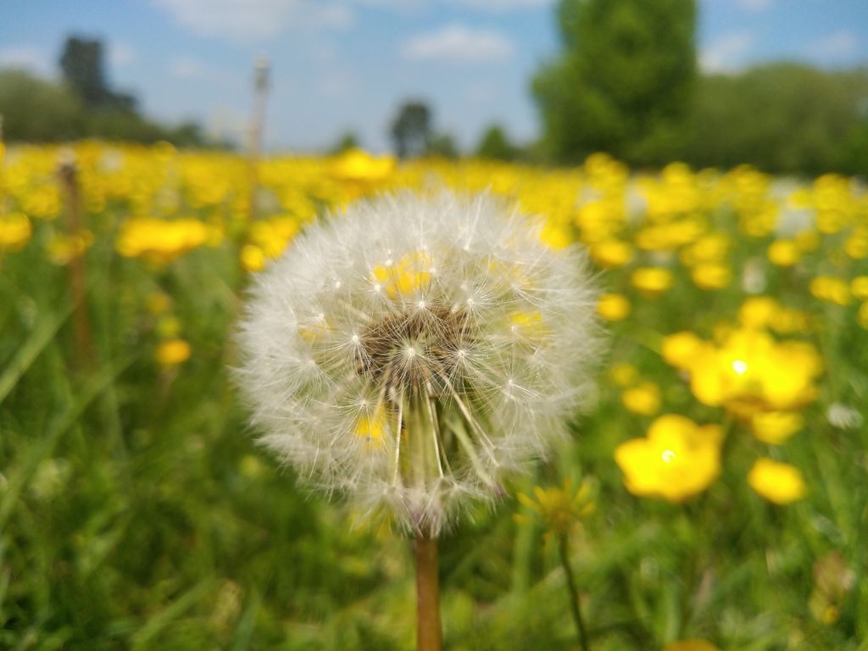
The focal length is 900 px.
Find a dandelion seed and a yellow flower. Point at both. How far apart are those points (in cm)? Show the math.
Dandelion seed: at (419, 352), depth ≈ 11.9 cm
Yellow flower: at (754, 372), depth ≈ 15.7 cm
Gap in the image plane ≈ 5.8 cm
Depth gap = 15.7 - 11.9 = 3.8 cm
Total distance = √(gap in the image plane² + depth gap²) = √(5.8² + 3.8²) = 6.9 cm
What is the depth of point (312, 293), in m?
0.126
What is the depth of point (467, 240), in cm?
13.0
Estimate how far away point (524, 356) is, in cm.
12.5
